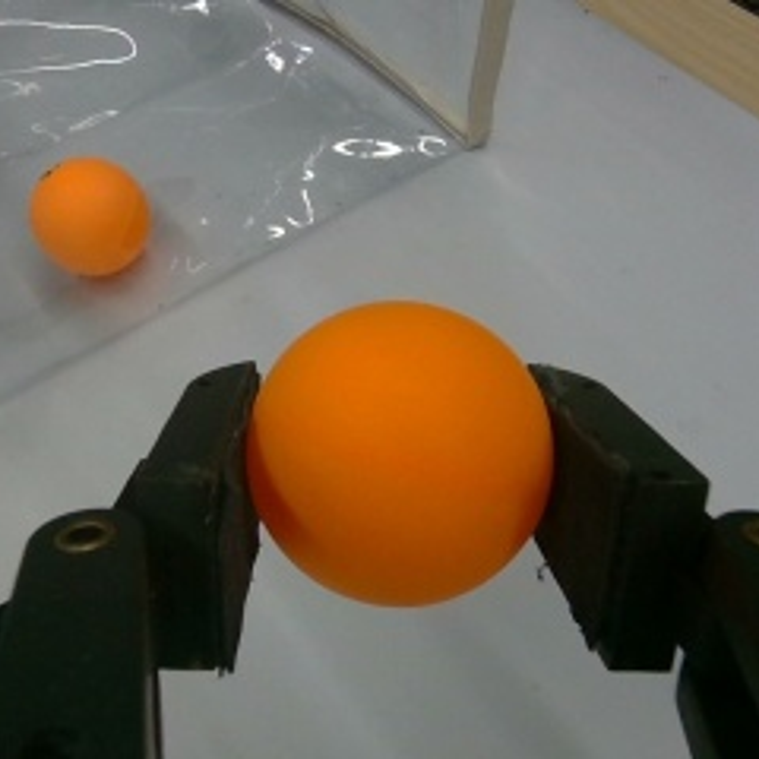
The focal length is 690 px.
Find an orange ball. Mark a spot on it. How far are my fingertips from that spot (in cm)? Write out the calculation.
Where the fingertips would meet: at (388, 418), depth: about 11.2 cm
Orange ball: at (396, 434), depth: about 6.7 cm
Ahead = object depth - fingertip depth = 6.7 - 11.2 = -4.5 cm
Right of the fingertips: about -0.3 cm
Down from the fingertips: about -0.1 cm
Distance = sqrt(ahead^2 + right^2 + down^2) = sqrt((-4.5)^2 + (-0.3)^2 + (-0.1)^2) = 4.5 cm
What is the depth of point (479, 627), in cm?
18.8
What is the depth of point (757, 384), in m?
0.226
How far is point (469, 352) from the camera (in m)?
0.073
